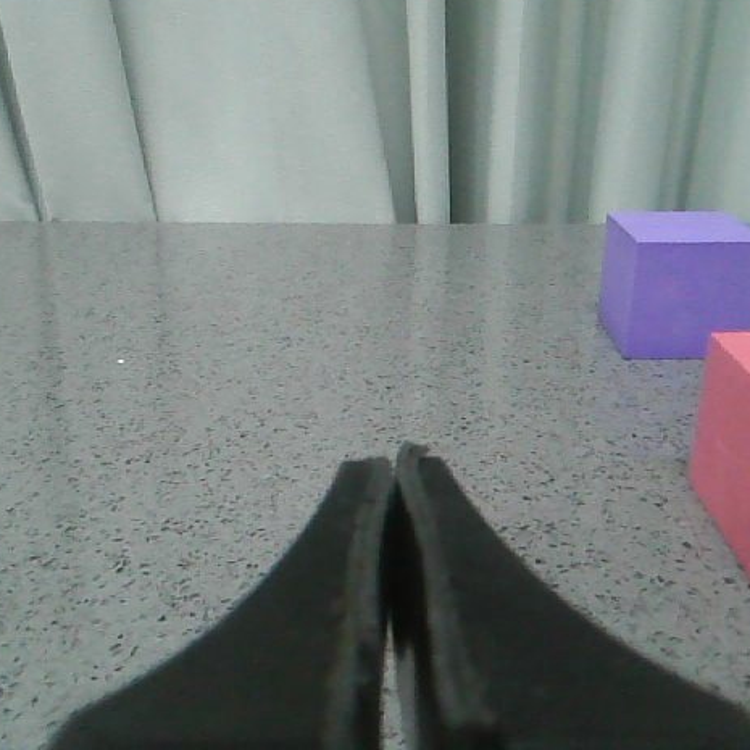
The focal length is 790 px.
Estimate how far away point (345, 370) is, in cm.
38.5
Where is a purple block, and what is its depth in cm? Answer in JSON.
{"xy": [684, 273], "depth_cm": 37.4}
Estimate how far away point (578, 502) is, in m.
0.279
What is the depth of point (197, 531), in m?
0.266
